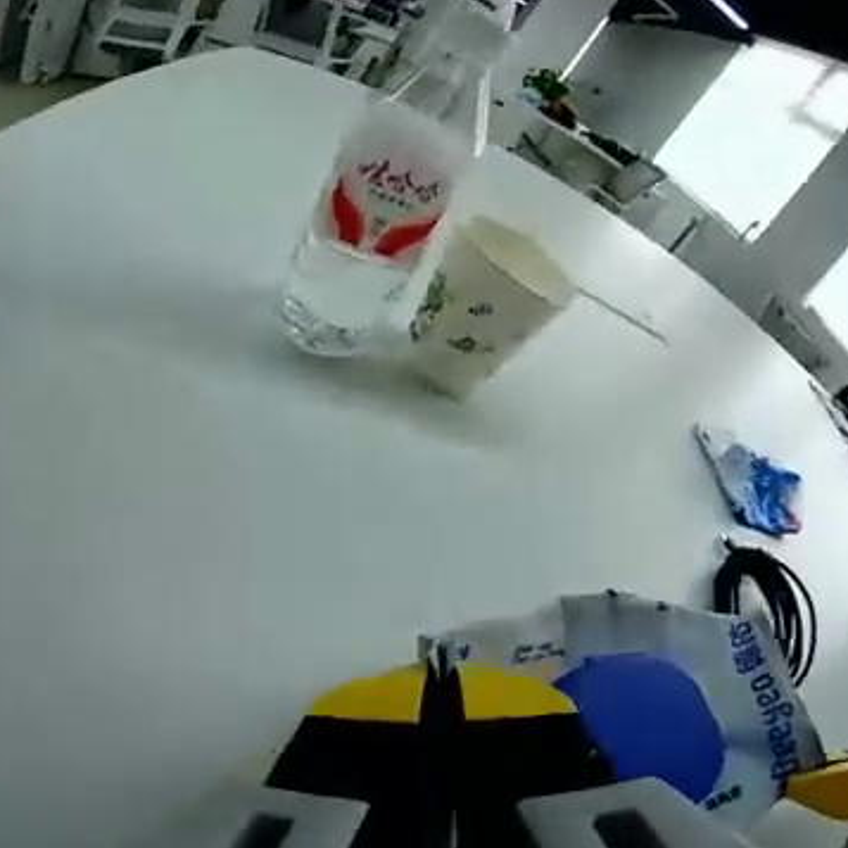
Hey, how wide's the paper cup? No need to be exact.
approximately 5 centimeters
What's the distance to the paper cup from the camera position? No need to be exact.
approximately 22 centimeters
